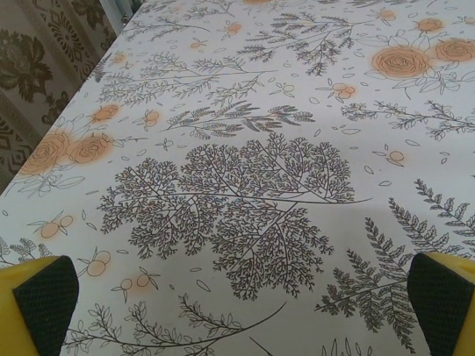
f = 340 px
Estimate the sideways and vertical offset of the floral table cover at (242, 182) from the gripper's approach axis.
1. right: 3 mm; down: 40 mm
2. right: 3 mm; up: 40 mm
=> 1.
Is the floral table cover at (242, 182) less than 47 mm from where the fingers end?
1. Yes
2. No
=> 2.
